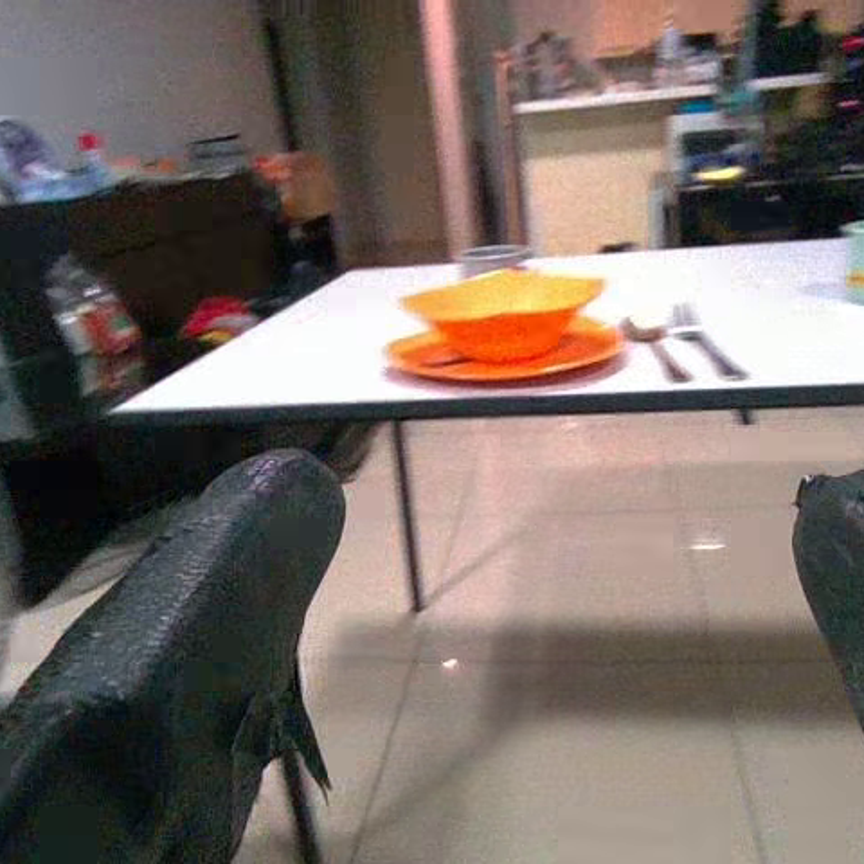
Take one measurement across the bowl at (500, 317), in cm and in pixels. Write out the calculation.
Physical size ≈ 15.3 cm
Edge pixels: (436, 331), (593, 299)
Size in the image = sqrt((593 - 436)^2 + (331 - 299)^2) = 160 px
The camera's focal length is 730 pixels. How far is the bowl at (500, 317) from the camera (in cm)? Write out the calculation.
Distance = focal length * physical size / size in the image = 730 * 15.3 / 160 = 69.8 cm
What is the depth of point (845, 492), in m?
0.09
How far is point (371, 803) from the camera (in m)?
0.97
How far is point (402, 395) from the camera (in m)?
0.69
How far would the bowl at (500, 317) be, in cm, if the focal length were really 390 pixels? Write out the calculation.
Distance = focal length * physical size / size in the image = 390 * 15.3 / 160 = 37.3 cm
